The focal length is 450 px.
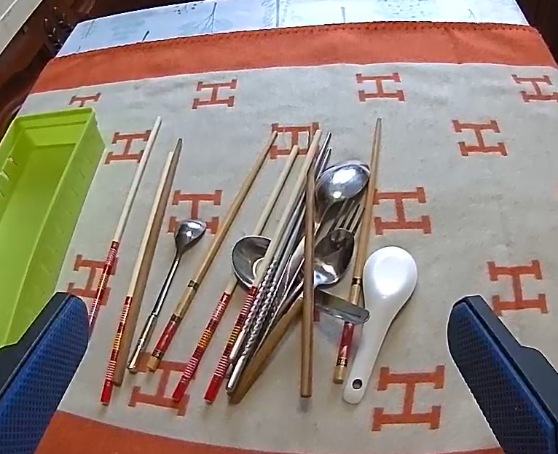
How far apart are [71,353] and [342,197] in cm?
28.0

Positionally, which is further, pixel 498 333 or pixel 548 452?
pixel 498 333

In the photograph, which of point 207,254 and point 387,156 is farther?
point 387,156

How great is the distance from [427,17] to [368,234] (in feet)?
1.050

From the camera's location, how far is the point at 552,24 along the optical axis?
0.930 metres

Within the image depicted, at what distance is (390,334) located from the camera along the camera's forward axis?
1.000 ft

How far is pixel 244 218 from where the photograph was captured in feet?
1.229

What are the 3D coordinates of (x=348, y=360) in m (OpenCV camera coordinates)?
(0.048, 0.093, 0.300)

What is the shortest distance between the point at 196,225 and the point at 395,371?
0.199 m

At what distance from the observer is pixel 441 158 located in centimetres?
37.4

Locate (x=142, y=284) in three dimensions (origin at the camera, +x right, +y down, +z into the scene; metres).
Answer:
(-0.110, 0.048, 0.352)

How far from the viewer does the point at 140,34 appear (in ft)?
1.831

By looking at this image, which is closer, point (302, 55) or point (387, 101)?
point (387, 101)

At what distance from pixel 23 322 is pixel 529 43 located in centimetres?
59.5

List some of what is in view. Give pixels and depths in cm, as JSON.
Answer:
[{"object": "white ceramic spoon", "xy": [382, 297], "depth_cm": 30.1}, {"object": "empty lime-green tray", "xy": [14, 232], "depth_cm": 40.2}, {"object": "small metal spoon", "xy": [178, 261], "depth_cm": 36.1}]

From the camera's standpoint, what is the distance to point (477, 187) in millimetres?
353

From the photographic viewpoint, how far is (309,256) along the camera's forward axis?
0.325 metres

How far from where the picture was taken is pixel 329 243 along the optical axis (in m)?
0.330
